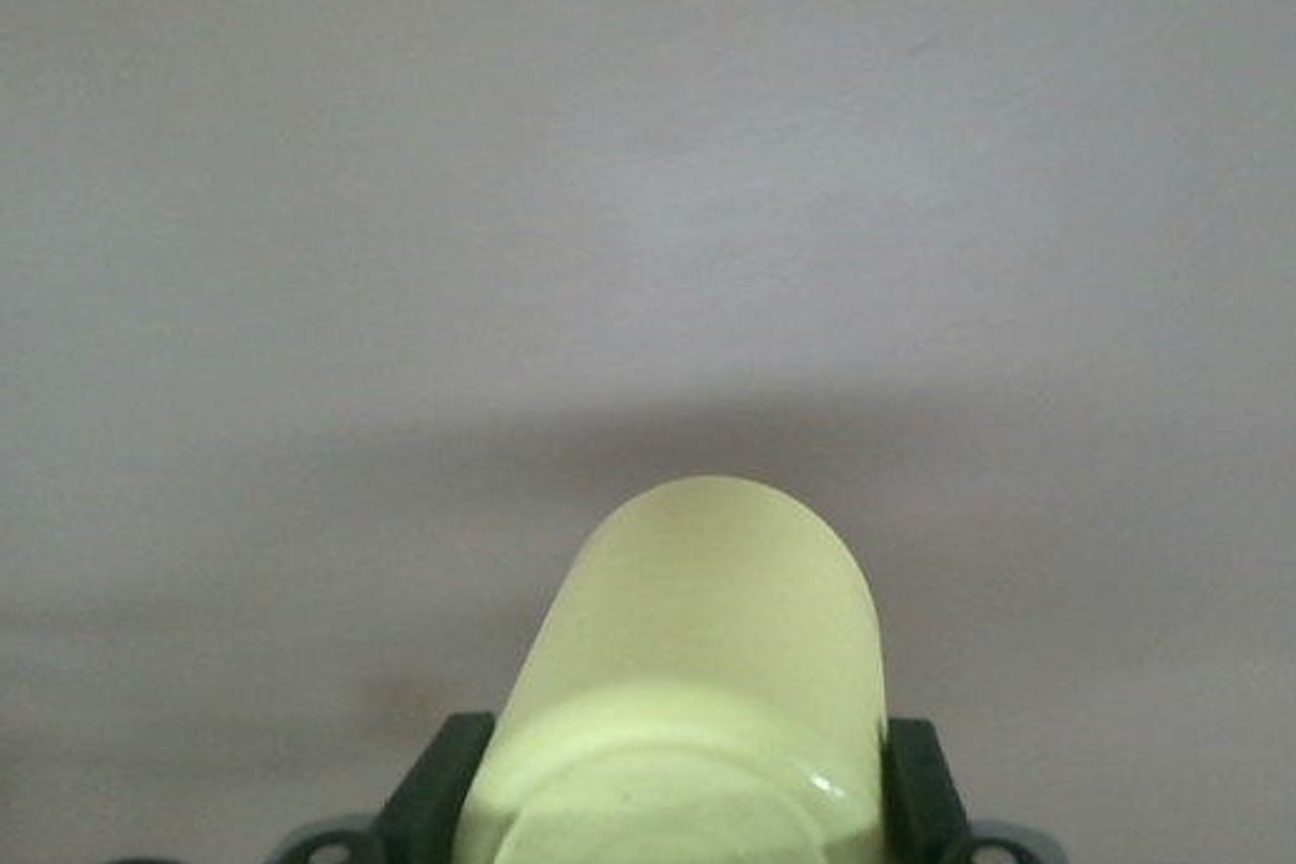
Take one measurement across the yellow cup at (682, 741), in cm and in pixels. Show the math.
Real size ≈ 5.2 cm
Edge pixels: (493, 741), (880, 741)
Size in pixels = 880 − 493 = 387 px
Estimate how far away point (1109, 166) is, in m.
0.312
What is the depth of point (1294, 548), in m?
0.326
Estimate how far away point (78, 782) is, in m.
0.332
